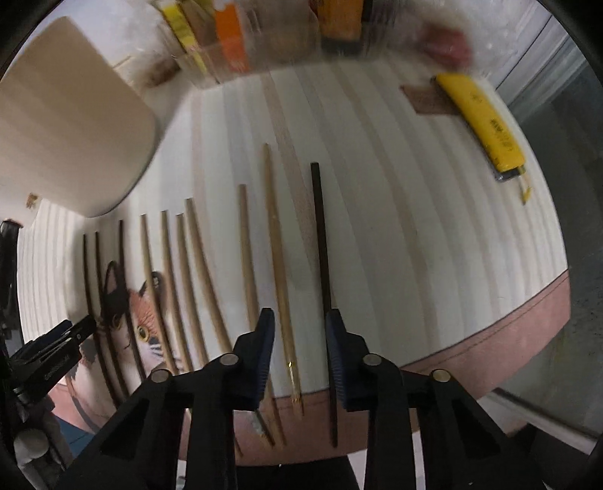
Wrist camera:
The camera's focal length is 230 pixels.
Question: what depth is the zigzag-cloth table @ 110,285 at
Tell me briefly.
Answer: The camera can't see the zigzag-cloth table from here.

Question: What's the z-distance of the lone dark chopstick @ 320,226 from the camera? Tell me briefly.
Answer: 15.5 centimeters or so.

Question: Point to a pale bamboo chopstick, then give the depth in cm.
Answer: 273,211, 15.7 centimeters

